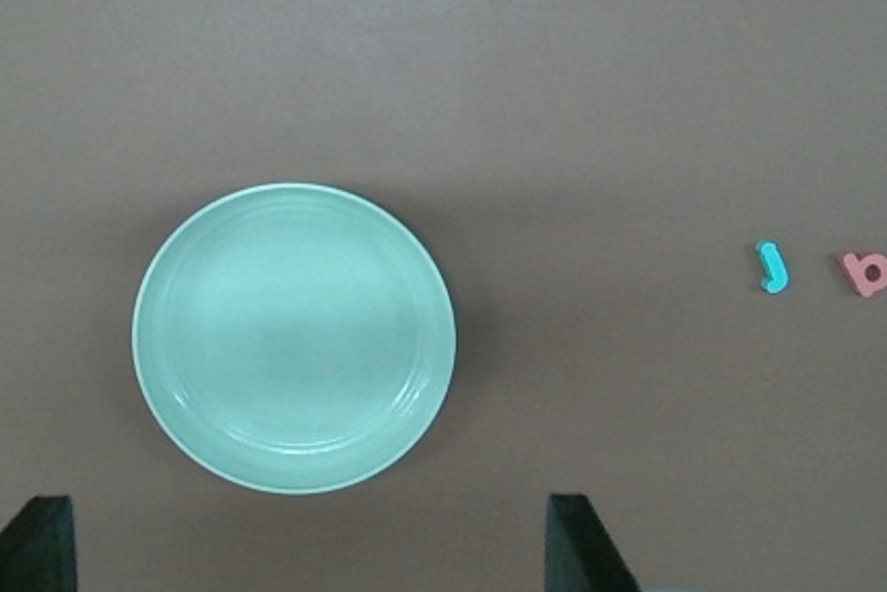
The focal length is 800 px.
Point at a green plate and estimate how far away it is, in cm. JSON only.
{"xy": [296, 341], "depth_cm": 51.1}
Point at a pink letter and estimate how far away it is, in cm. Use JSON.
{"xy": [867, 273], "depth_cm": 50.8}
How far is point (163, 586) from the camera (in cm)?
54.2
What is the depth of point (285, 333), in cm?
51.0
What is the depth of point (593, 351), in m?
0.517
